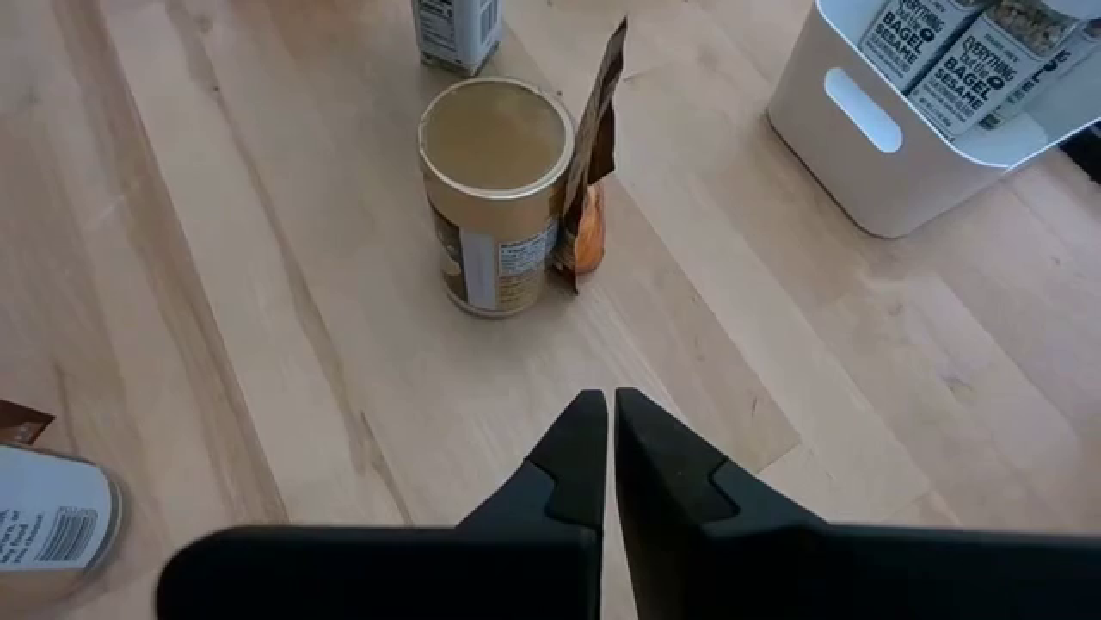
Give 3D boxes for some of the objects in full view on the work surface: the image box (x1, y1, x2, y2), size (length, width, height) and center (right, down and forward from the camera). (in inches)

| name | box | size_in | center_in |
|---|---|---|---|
| brown cardboard canister | [418, 78, 575, 317] | [2.4, 2.2, 4.3] | [-1.0, -1.6, 10.1] |

